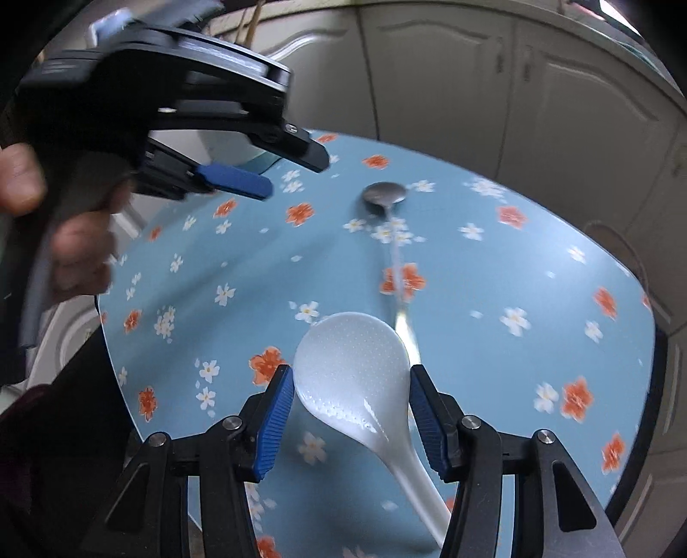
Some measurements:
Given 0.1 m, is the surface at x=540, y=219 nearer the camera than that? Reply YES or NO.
NO.
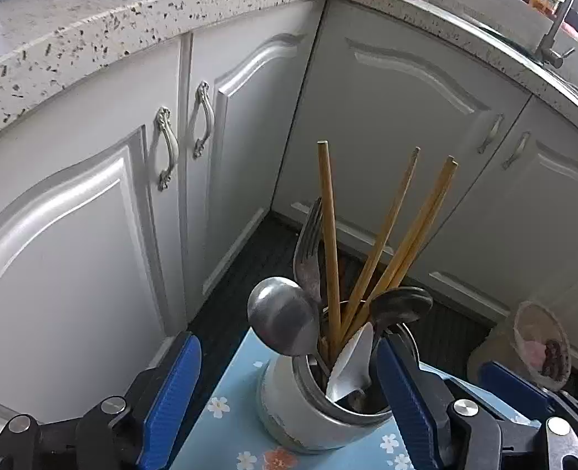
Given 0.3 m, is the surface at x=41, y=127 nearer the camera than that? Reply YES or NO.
YES.
